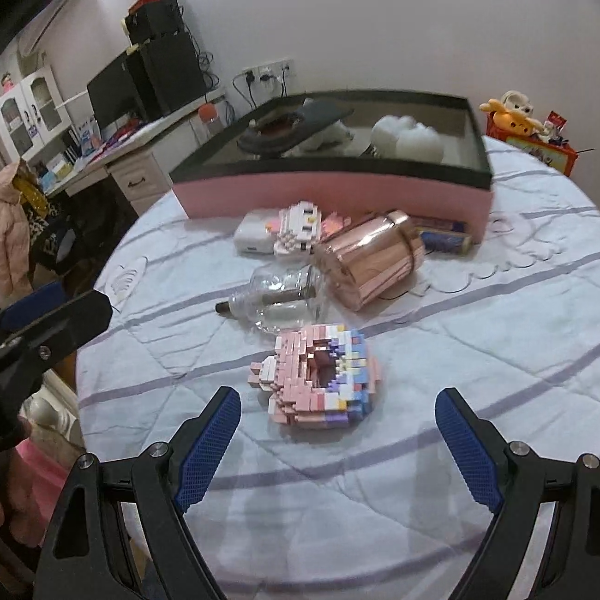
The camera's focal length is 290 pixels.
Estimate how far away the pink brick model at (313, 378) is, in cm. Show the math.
True span ~ 5.1 cm
Edges: (310, 325), (317, 428)
Span in pixels = sqrt((317 - 310)**2 + (428 - 325)**2) = 103 px
Distance = focal length * true span / span in pixels = 290 * 5.1 / 103 = 14.4 cm
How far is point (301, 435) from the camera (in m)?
0.133
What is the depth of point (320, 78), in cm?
86.3
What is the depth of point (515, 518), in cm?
4.4
